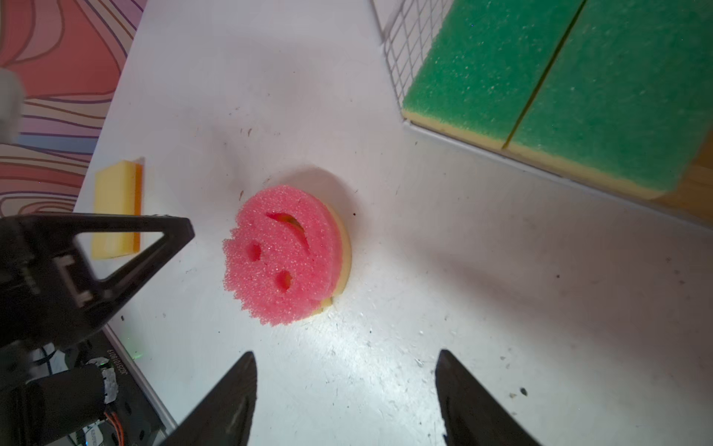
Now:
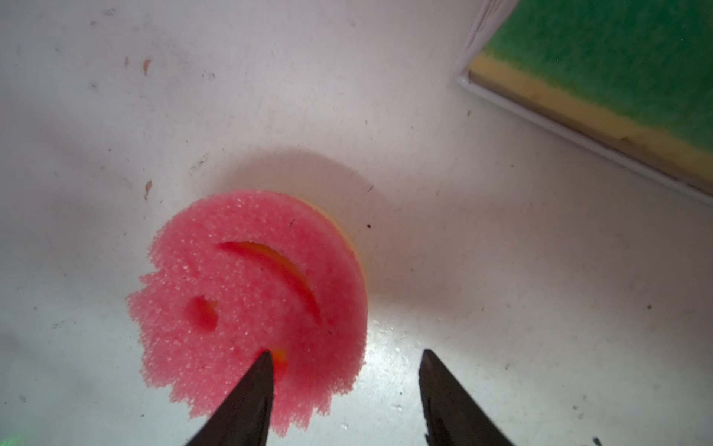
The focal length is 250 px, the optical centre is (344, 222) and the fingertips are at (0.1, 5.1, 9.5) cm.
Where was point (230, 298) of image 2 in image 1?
[268, 241]
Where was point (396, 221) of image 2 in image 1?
[371, 211]
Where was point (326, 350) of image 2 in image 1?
[310, 270]
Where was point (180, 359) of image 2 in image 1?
[241, 274]
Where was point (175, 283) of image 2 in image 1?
[244, 233]
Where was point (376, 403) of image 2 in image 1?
[354, 337]
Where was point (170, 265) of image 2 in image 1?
[243, 223]
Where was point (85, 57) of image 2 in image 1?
[224, 129]
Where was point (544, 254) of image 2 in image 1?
[470, 232]
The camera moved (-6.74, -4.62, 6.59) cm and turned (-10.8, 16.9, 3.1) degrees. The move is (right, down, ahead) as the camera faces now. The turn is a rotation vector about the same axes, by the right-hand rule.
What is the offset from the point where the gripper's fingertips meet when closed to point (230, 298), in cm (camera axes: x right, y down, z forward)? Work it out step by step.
Same point in image 1: (268, 241)
Lens distortion: small
Without the rotation = (268, 241) rotated by (10.8, -16.9, -3.1) degrees = (176, 200)
Disparity in y = 200 - 298 = -98 px
Pixels from centre = 200 - 222 = -22 px
Depth = (focal length × move down - pixels from centre × move ahead) / disparity = (250 × (-4.62) - (-22) × 6.59) / (-98) = (-1155 - (-144.98)) / (-98) = -1010.02 / (-98) = 10.3 cm
Right of the camera ≈ -4.7 cm
Down from the camera ≈ 2.9 cm
From the fingertips = (right, down, depth) - fingertips = (-4.7, 2.9, 10.3) - (0.1, 5.1, 9.5) = (-4.8, -2.2, 0.8) cm
Between the fingers? no
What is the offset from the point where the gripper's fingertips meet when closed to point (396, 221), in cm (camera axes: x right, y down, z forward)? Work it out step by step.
Same point in image 1: (371, 211)
Lens distortion: small
Without the rotation = (371, 211) rotated by (10.8, -16.9, -3.1) degrees = (294, 163)
Disparity in x = 294 - 396 = -102 px
Pixels from centre = 294 - 344 = -50 px
Depth = (focal length × move right - pixels from centre × move ahead) / disparity = (250 × (-6.74) - (-50) × 6.59) / (-102) = (-1685 - (-329.5)) / (-102) = -1355.5 / (-102) = 13.3 cm
Right of the camera = (x - centre x) × depth / focal length = (396 - 344) × 13.3 / 250 = 2.8 cm
Down from the camera = (y - centre y) × depth / focal length = (221 - 222) × 13.3 / 250 = -0.1 cm
From the fingertips = (right, down, depth) - fingertips = (2.8, -0.1, 13.3) - (0.1, 5.1, 9.5) = (2.7, -5.2, 3.8) cm
Between the fingers? no
